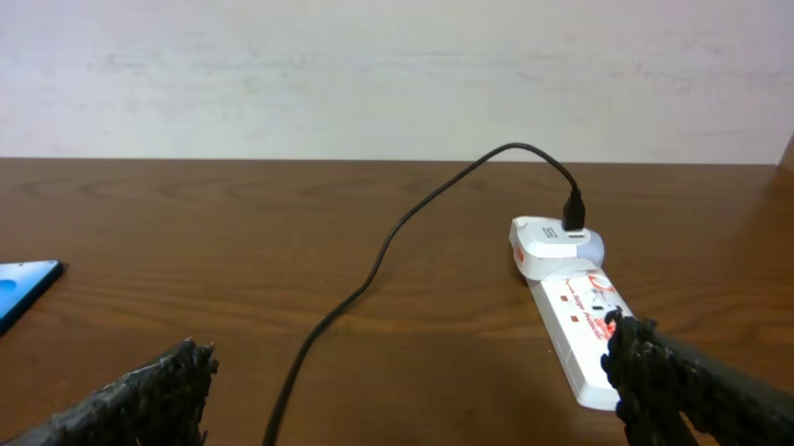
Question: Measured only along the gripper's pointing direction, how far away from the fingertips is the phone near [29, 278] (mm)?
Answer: 237 millimetres.

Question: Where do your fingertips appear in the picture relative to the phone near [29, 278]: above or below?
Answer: Below.

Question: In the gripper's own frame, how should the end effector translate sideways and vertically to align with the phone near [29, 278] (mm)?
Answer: 336 millimetres left / 129 millimetres down.

